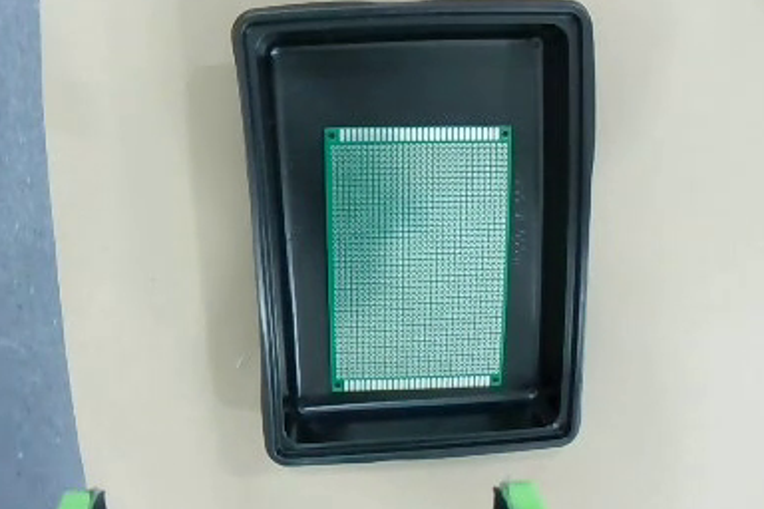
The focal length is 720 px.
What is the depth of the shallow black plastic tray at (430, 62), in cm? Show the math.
Real size: about 13.4 cm
Edge pixels: (255, 236), (587, 220)
Size in pixels = sqrt((587 - 255)^2 + (236 - 220)^2) = 332 px
Depth = focal length * real size / size in pixels = 720 * 13.4 / 332 = 29.1 cm
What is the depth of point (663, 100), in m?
0.287
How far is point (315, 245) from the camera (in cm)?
30.9
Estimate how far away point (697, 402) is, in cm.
32.9
